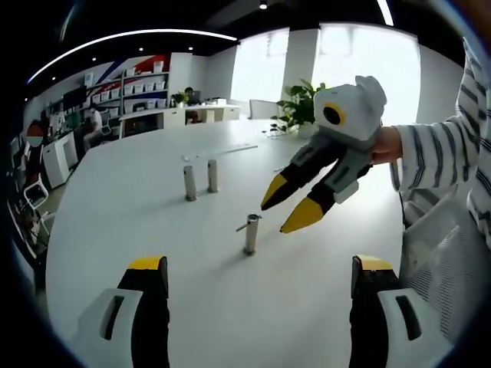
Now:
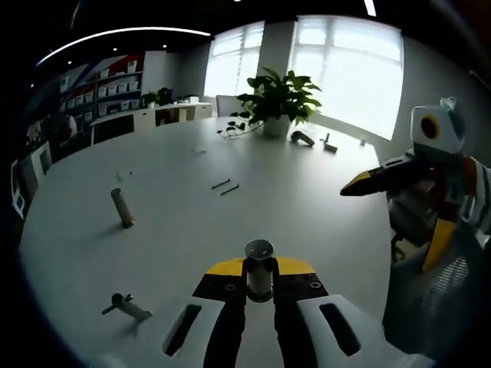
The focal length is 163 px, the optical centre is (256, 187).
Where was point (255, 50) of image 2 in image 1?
[281, 56]
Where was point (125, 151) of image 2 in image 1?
[179, 141]
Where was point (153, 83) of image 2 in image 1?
[180, 83]
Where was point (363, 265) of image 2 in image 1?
[383, 226]
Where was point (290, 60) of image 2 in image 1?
[315, 67]
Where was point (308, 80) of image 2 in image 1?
hidden
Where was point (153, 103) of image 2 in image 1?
[181, 103]
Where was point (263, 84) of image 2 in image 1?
[299, 93]
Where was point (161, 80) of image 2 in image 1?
[188, 81]
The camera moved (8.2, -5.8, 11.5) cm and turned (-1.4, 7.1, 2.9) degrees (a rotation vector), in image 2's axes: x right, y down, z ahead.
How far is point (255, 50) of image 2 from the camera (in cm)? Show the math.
Same point in image 1: (281, 56)
Lens distortion: too large to triangulate
Estimated depth: about 231.3 cm
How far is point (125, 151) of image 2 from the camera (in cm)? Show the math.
Same point in image 1: (179, 141)
Lens distortion: too large to triangulate
Estimated depth: about 45.4 cm
